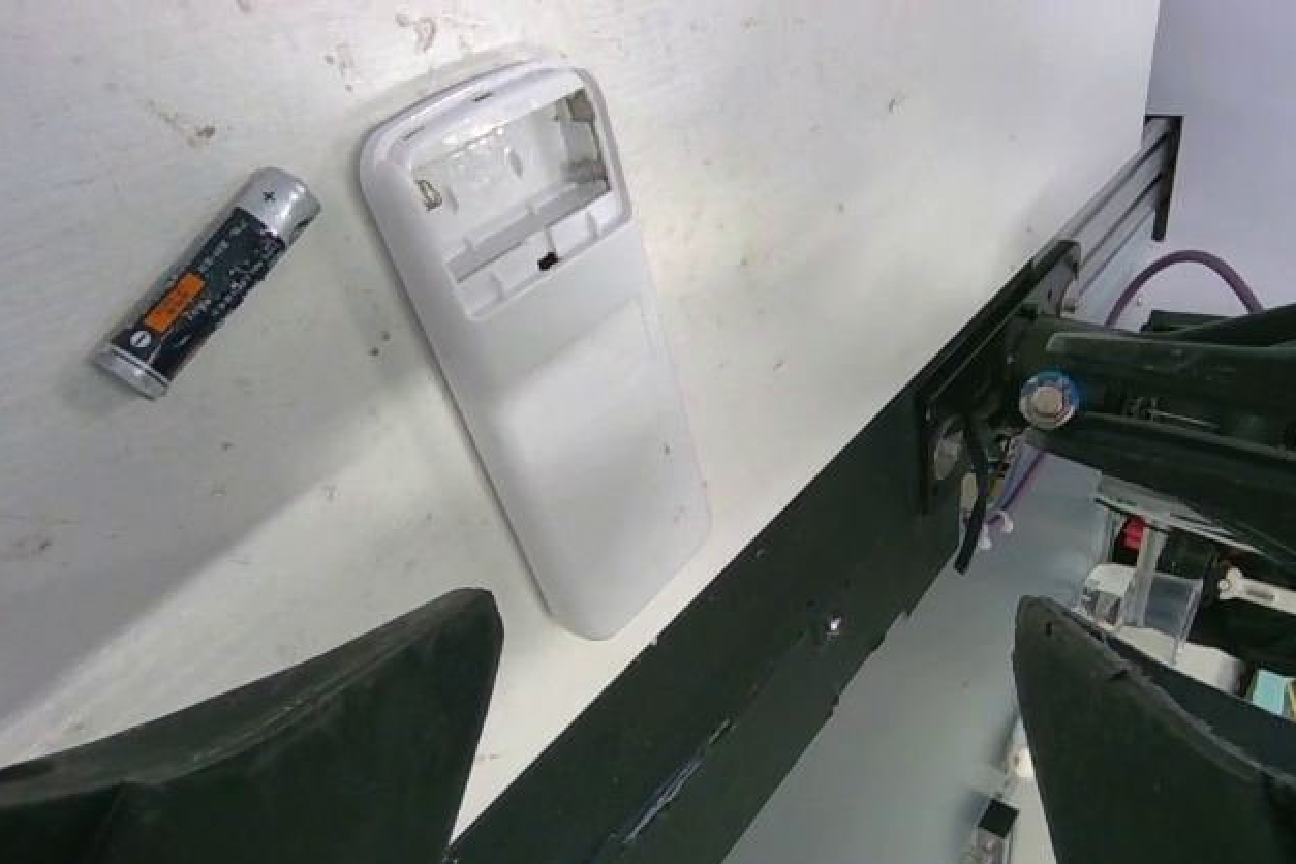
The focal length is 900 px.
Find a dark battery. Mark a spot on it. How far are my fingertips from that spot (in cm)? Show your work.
Where the fingertips would meet: pixel (753, 609), depth ≈ 14.9 cm
Dark battery: pixel (147, 350), depth ≈ 13.4 cm
Forward = object depth − fingertip depth = 13.4 − 14.9 = -1.5 cm
Right of the fingertips ≈ -9.1 cm
Down from the fingertips ≈ -4.1 cm
Total distance = √(forward² + right² + down²) = √((-1.5)² + (-9.1)² + (-4.1)²) = 10.1 cm
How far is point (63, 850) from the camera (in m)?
0.06
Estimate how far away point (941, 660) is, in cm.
55.1
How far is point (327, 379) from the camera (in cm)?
16.8
